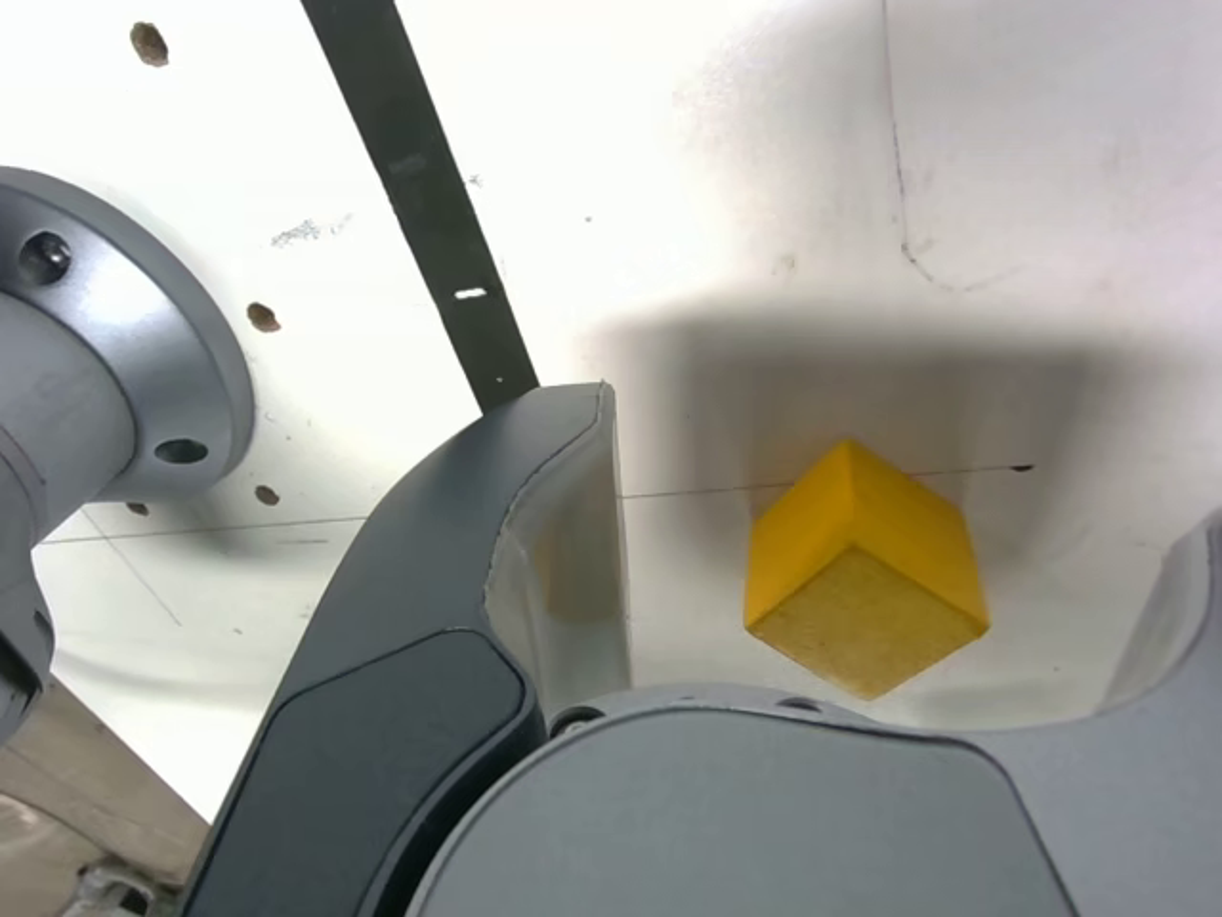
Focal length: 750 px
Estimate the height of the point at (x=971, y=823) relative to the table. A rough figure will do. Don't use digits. one hundred thirty-four millimetres
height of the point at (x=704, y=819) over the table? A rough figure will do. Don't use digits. one hundred thirty-six millimetres
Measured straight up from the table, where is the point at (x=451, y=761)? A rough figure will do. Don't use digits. one hundred thirty-two millimetres
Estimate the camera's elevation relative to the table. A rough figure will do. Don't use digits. one hundred sixty-three millimetres
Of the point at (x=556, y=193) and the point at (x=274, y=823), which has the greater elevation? the point at (x=274, y=823)
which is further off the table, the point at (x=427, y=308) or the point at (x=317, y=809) the point at (x=317, y=809)
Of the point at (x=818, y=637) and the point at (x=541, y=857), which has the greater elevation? the point at (x=541, y=857)
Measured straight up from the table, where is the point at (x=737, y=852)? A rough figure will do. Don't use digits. one hundred thirty-eight millimetres
